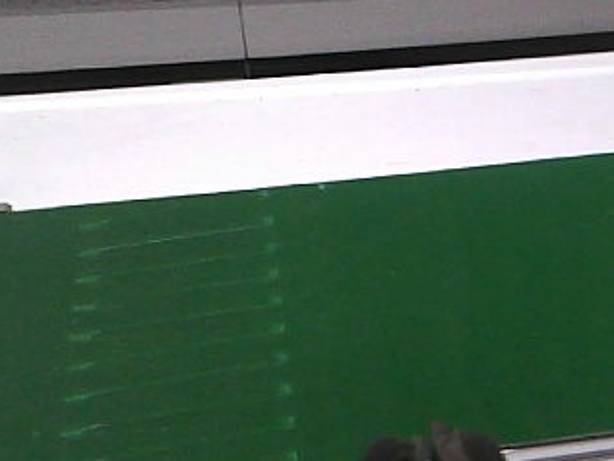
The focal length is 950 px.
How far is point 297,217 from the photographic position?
410 mm

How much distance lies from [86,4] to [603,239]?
32.8cm

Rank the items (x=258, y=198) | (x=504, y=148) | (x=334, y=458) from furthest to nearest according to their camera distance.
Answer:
(x=504, y=148), (x=258, y=198), (x=334, y=458)

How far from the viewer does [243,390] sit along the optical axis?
1.146 feet

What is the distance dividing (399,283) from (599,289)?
0.080m

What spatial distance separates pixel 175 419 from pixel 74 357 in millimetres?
50

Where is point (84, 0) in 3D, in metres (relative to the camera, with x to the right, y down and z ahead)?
(-0.122, -0.127, 0.559)

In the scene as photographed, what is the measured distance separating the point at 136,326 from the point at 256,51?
27.0 cm

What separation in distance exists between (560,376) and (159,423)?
0.146 metres

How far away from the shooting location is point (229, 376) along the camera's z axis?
354 mm

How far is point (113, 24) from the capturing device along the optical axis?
0.578m

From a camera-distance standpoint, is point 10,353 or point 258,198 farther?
point 258,198

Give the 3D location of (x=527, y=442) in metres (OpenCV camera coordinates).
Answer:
(0.077, 0.074, 0.323)

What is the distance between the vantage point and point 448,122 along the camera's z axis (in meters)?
0.561

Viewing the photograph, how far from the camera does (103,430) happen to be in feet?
1.120

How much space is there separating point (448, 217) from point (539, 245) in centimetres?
4.1

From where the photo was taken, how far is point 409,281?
38.0 centimetres

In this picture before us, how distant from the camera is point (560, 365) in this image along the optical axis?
34.5cm

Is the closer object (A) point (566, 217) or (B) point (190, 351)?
(B) point (190, 351)

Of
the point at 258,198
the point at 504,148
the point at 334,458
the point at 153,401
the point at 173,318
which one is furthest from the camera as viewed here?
the point at 504,148

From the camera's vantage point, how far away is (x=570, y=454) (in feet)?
1.066

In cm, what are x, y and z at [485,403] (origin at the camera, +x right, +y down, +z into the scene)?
(6.4, 6.3, 33.6)

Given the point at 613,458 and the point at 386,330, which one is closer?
the point at 613,458
